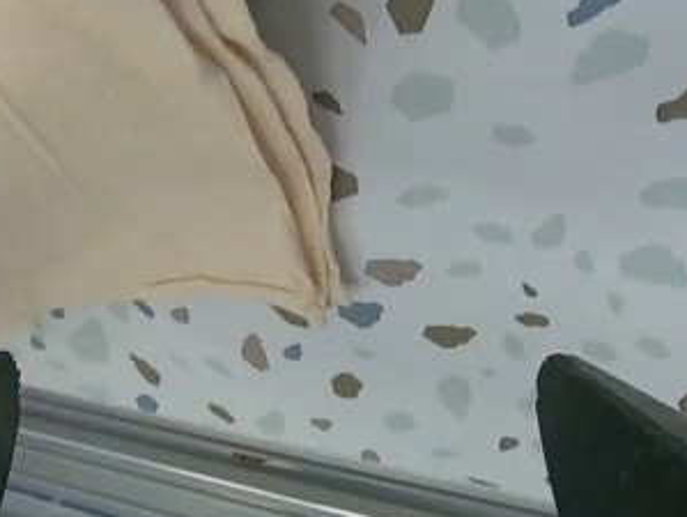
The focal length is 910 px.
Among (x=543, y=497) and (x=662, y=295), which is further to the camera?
(x=543, y=497)

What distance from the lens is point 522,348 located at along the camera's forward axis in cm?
30.3

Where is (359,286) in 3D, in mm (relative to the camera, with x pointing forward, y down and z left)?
(314, 10, -5)

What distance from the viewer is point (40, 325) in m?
0.41

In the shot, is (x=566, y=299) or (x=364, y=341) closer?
(x=566, y=299)

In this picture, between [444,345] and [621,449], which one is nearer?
[621,449]

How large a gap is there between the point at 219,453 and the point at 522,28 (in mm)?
268

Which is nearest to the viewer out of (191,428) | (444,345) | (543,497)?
(444,345)

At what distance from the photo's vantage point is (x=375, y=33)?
0.25 meters

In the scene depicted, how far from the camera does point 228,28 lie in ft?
0.71

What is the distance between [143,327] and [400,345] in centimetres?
11.8

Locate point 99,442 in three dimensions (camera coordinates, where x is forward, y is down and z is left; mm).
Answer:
(460, 95, 126)

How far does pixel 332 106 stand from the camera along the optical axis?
10.64 inches

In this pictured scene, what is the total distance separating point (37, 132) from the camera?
254mm

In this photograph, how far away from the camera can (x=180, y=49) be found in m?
0.21

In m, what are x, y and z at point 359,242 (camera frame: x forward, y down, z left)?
(0.301, -0.005, -0.005)

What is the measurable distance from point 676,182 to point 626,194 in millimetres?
14

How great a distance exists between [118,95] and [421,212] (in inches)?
3.89

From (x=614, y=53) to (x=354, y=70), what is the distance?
71 millimetres

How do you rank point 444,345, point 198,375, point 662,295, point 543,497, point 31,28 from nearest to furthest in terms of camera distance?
point 31,28, point 662,295, point 444,345, point 543,497, point 198,375

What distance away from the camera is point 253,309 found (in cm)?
34.4

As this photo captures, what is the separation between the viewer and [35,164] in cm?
26.7

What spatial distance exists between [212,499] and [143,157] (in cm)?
23.6
